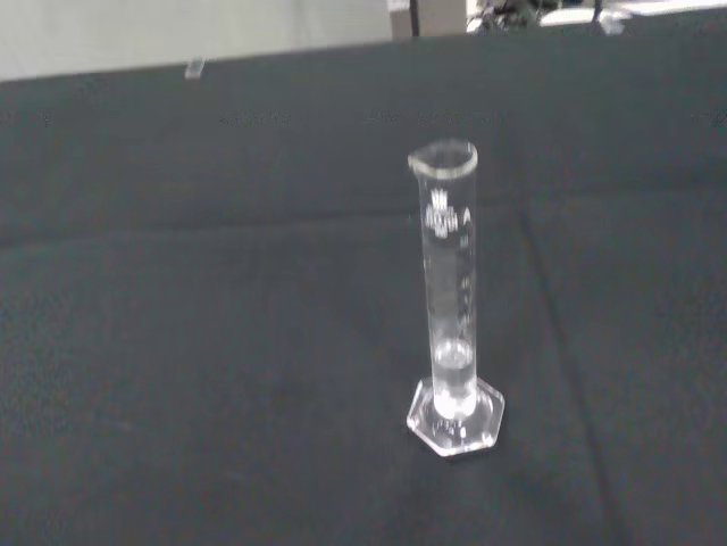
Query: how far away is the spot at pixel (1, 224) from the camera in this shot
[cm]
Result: Around 65.0 centimetres
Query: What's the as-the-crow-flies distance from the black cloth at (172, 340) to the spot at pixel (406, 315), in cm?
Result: Around 17.4 centimetres
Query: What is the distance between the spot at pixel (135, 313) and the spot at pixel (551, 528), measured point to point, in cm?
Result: Around 34.1 centimetres
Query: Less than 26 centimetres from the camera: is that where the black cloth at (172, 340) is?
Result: Nope
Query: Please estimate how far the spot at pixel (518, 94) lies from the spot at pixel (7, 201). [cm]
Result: Around 52.2 centimetres
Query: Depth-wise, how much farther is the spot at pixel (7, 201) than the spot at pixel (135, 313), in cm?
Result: Around 13.6 centimetres
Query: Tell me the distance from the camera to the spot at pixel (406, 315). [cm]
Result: Around 51.0 centimetres
